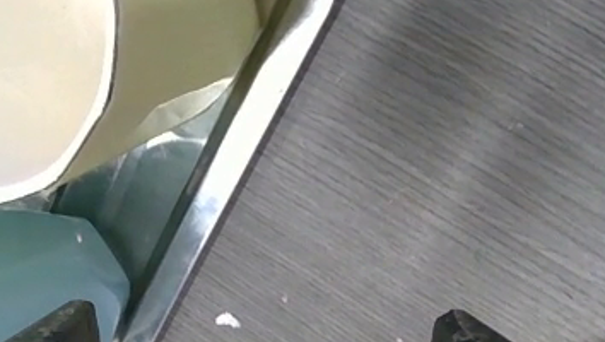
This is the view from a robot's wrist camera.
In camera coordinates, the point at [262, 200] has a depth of 10.6 inches.
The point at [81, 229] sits 11.0 inches from the camera.
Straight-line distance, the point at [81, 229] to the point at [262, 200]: 2.8 inches.
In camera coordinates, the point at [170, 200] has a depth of 11.1 inches.
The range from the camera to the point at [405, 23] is 9.4 inches.
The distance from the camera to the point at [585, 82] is 8.9 inches.
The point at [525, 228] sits 9.5 inches from the camera.
